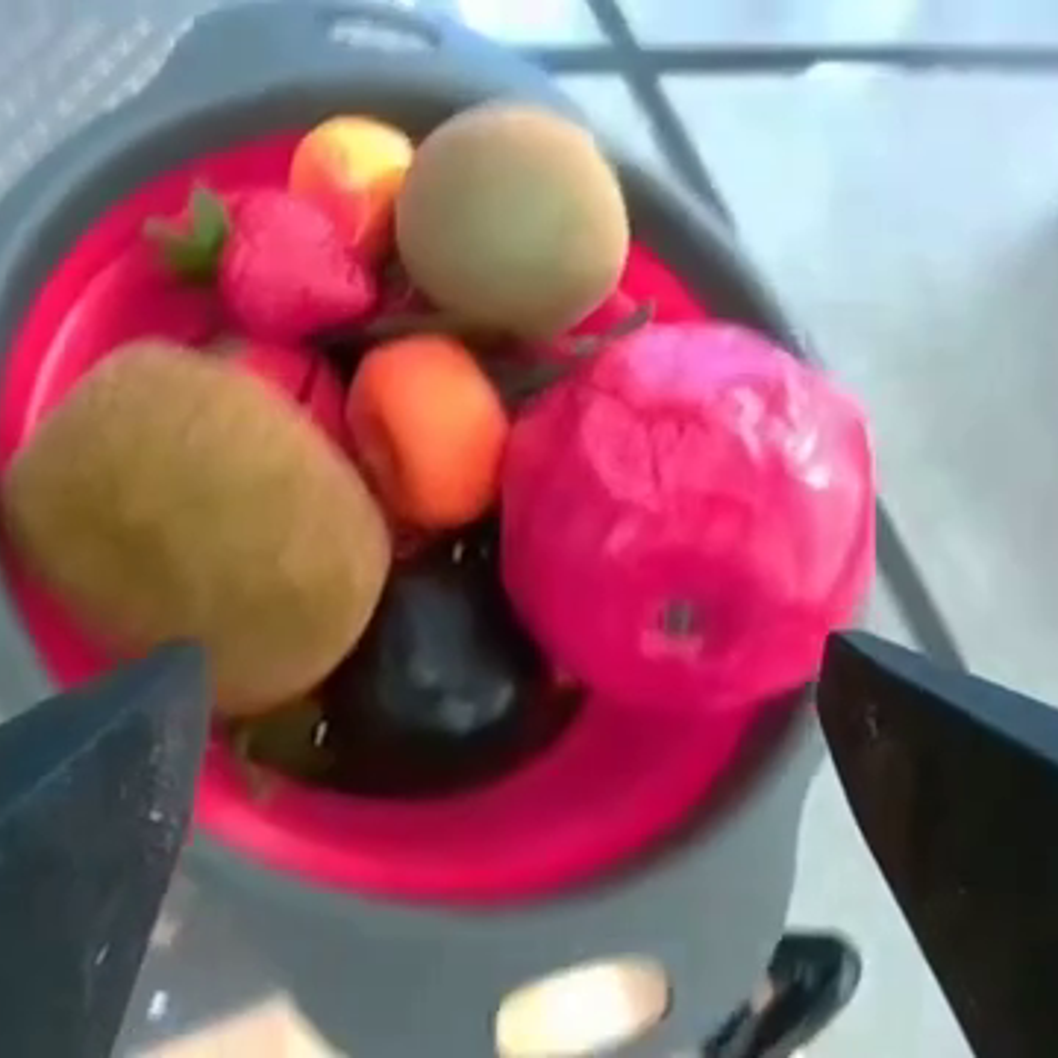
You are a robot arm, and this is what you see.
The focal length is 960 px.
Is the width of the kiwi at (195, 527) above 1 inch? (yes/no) yes
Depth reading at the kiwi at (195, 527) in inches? 6.4
